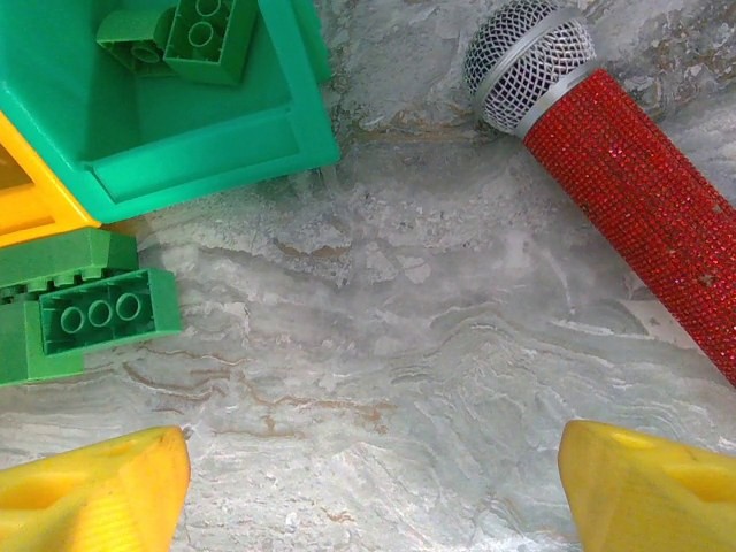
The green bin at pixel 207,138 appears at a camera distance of 187 millimetres.
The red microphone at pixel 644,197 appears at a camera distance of 157 millimetres.
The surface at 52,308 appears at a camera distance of 224 millimetres.
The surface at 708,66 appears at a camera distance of 193 millimetres.
